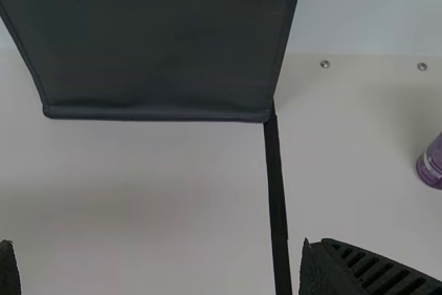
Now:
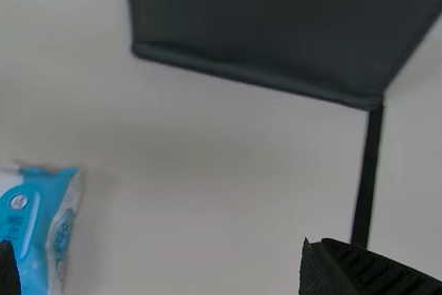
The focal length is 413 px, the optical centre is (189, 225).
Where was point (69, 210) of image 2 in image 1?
hidden
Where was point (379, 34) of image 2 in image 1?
[248, 57]
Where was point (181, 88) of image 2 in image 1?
[96, 137]
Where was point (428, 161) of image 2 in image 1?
[323, 153]
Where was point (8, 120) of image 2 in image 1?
out of view
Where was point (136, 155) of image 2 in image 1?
[65, 203]
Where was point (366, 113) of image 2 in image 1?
[261, 125]
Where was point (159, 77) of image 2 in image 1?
[74, 131]
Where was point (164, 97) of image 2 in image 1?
[82, 147]
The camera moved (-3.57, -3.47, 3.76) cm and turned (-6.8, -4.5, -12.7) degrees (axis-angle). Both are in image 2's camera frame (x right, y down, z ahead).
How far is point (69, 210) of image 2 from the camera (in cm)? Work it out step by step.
Match in image 1: hidden, so can't triangulate
Estimated depth ≈ 40.8 cm
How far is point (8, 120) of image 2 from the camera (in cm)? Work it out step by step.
Match in image 1: out of view, so can't triangulate
Estimated depth ≈ 46.5 cm
